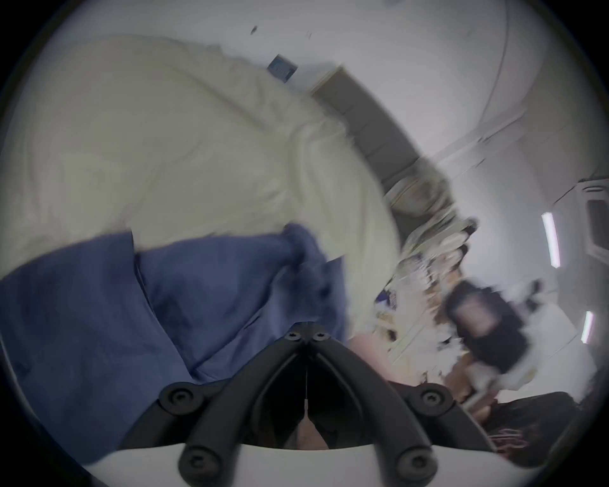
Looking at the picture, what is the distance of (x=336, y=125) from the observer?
0.830 metres

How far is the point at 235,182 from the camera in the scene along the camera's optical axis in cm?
24.2

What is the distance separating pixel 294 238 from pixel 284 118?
0.429 meters

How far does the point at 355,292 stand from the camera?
1.247 ft

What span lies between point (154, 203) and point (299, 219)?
0.230 meters

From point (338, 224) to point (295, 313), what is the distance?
29.0cm

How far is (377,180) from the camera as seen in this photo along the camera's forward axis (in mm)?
799

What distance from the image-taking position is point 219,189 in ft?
0.710

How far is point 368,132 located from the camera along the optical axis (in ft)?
2.546

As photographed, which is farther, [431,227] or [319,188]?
[431,227]

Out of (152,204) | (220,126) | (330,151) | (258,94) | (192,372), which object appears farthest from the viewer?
(330,151)

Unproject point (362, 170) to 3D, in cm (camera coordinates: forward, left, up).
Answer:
(79.3, -27.7, 35.2)

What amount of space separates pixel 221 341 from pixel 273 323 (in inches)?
2.19

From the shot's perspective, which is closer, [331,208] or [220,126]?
[220,126]

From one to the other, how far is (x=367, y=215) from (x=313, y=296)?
473mm

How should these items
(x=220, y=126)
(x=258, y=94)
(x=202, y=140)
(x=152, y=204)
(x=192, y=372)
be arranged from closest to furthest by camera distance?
(x=192, y=372) → (x=152, y=204) → (x=202, y=140) → (x=220, y=126) → (x=258, y=94)

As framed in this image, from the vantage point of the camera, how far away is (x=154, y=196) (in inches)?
5.68

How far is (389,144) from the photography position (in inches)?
28.77

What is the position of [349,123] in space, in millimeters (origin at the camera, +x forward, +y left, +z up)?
(816, -241, 653)

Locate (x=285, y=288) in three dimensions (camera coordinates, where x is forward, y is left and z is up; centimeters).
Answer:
(20.0, 2.2, -5.1)

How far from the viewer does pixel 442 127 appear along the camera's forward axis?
67.4 cm

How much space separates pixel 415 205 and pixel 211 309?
79.6 cm

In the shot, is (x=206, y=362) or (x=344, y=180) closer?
(x=206, y=362)
